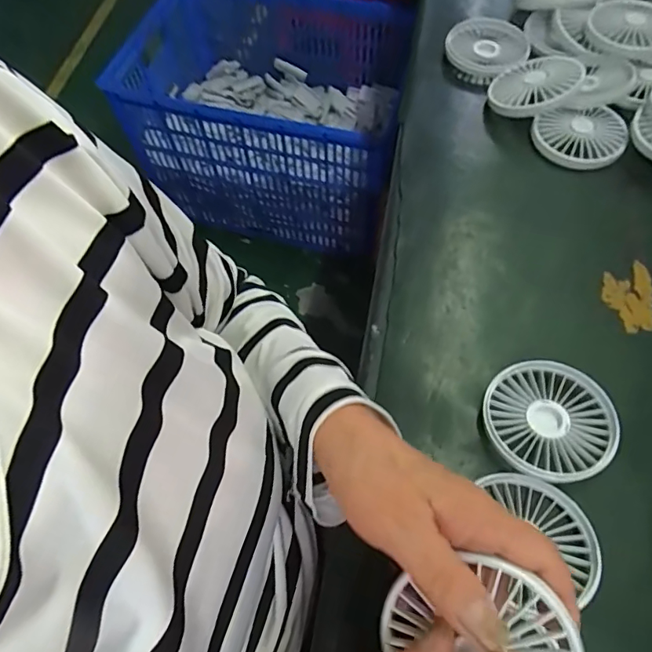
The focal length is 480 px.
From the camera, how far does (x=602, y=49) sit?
509mm

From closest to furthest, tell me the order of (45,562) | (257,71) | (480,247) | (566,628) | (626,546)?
(45,562) → (566,628) → (626,546) → (480,247) → (257,71)

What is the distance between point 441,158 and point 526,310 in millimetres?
189

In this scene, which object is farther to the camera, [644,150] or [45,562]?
[644,150]

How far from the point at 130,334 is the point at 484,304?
0.939ft

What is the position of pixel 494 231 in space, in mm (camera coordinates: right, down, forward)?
(152, -83, 433)

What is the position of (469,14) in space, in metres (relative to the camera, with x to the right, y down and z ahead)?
(0.170, -0.362, 0.593)

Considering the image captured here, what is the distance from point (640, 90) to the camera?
500 millimetres

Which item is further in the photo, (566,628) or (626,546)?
(626,546)

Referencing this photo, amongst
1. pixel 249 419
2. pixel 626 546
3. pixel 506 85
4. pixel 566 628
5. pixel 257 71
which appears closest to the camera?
pixel 566 628

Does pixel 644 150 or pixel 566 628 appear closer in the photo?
pixel 566 628

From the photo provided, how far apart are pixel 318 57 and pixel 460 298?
1.098 metres

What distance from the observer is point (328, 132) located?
973 millimetres

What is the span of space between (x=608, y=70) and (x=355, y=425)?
495mm

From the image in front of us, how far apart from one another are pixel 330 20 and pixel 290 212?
1.545ft

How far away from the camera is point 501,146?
0.496 metres

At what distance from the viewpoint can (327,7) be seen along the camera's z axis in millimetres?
1216

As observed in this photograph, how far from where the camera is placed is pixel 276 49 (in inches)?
50.02

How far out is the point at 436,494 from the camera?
20.5 cm

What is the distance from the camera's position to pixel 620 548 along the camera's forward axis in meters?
0.288

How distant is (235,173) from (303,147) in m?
0.193

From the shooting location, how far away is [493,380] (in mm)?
345

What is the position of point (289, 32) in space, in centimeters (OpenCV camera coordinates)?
(-8.8, -71.2, 124.9)
